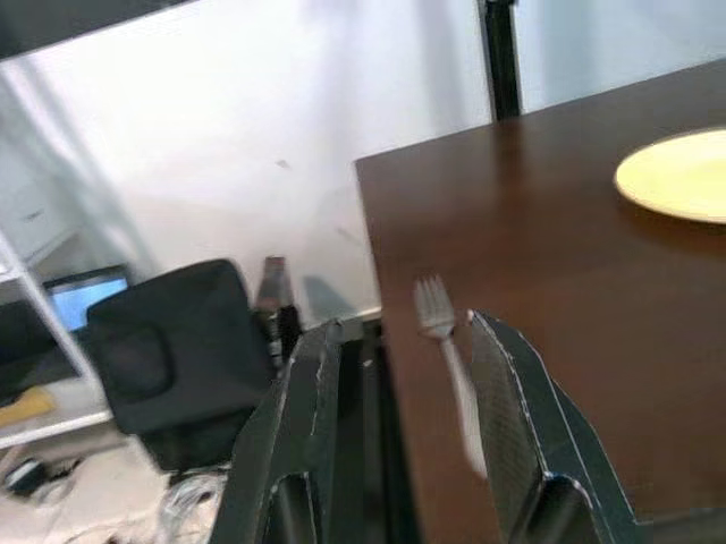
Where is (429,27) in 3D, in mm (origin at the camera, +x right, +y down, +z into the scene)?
(139, -542, 1041)

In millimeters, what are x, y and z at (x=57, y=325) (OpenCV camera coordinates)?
(-687, 128, 1019)

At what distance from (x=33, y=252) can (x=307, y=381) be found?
118.2cm

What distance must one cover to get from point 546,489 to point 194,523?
1156mm

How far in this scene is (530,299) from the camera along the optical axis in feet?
1.08

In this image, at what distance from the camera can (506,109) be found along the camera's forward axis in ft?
3.00

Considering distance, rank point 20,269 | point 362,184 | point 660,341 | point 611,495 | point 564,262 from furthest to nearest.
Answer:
point 20,269
point 362,184
point 564,262
point 660,341
point 611,495

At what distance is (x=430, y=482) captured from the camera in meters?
0.23

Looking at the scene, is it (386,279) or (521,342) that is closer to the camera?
(521,342)

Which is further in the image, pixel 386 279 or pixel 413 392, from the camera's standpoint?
pixel 386 279

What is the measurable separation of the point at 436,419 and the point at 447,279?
0.15m

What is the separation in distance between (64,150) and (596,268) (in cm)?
121.2

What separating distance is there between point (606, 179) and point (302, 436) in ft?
1.59

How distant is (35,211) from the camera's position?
1.06m

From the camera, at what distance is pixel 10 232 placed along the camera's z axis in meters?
0.96

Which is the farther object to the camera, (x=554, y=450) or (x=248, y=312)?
(x=248, y=312)

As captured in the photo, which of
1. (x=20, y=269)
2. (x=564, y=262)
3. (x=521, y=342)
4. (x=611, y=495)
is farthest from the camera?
(x=20, y=269)

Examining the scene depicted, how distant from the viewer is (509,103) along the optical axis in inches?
35.85

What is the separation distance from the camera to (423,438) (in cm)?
25.3

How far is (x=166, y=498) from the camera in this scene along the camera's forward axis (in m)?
1.08

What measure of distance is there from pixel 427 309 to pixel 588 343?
0.12m

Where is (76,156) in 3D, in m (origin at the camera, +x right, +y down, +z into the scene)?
(-0.705, -0.269, 1.116)

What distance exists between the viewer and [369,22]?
3.359ft
